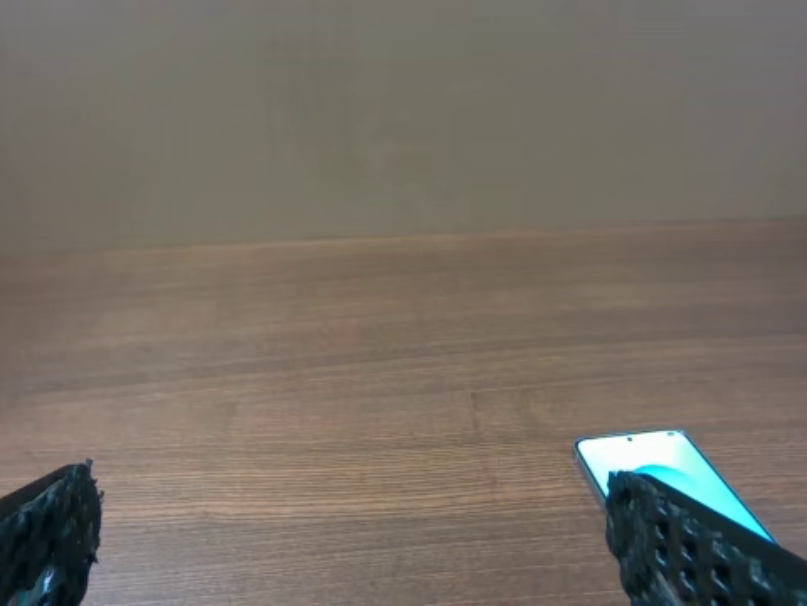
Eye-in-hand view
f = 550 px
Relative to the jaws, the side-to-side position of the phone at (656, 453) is 6.7 in to the right.
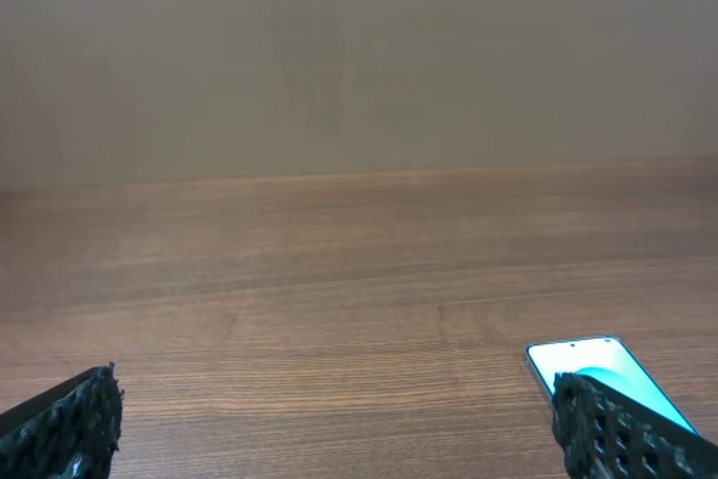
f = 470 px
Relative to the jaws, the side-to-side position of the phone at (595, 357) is 6.7 in to the right.
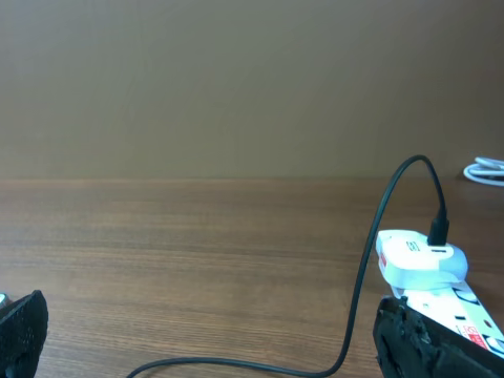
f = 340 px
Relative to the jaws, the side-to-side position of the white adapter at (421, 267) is 7.3 in to the right.
